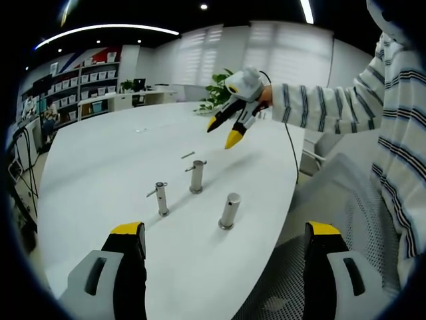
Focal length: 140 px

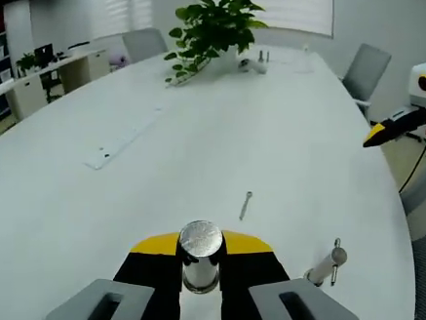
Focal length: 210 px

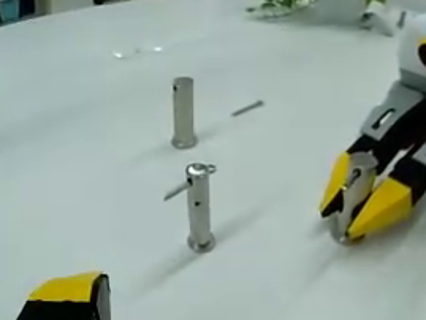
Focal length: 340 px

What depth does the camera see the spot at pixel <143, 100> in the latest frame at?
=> 40.9 cm
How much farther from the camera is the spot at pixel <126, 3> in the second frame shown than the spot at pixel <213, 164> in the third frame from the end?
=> 196.4 cm
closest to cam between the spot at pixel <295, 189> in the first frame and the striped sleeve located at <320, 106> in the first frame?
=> The striped sleeve located at <320, 106> in the first frame
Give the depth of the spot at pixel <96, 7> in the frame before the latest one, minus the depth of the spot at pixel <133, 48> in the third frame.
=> 193.7 cm
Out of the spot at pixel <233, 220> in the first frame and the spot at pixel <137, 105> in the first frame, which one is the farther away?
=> The spot at pixel <137, 105> in the first frame
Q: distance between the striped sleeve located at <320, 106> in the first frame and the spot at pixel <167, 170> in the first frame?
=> 39.9 cm
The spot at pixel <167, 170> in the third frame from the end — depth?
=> 31.8 cm
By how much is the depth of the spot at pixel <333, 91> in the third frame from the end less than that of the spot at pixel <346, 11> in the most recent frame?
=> 67.1 cm
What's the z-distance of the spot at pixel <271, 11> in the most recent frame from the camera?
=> 95.7 cm
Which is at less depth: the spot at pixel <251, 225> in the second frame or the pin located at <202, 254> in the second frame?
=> The pin located at <202, 254> in the second frame
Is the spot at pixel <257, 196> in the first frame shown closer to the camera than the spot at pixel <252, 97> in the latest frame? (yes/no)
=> Yes
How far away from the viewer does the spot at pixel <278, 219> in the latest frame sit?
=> 24.5 cm
